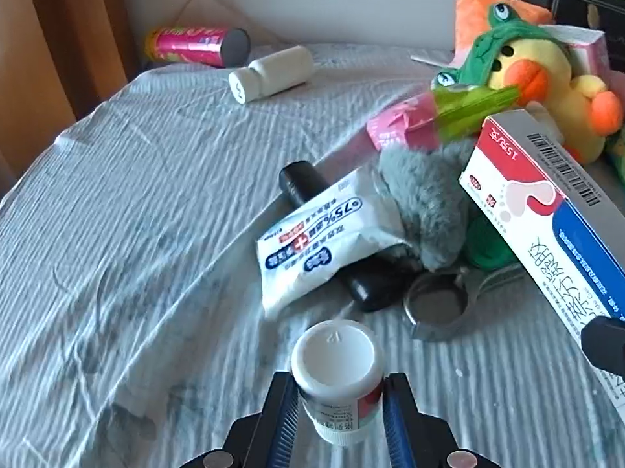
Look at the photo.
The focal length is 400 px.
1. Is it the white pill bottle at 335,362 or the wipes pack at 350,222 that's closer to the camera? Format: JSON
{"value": "white pill bottle"}
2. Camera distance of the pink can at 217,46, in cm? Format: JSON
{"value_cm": 50.6}
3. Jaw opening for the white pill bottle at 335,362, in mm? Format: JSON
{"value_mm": 25}
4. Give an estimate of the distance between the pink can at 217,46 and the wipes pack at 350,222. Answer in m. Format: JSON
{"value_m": 0.450}
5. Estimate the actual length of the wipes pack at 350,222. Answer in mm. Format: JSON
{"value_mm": 104}
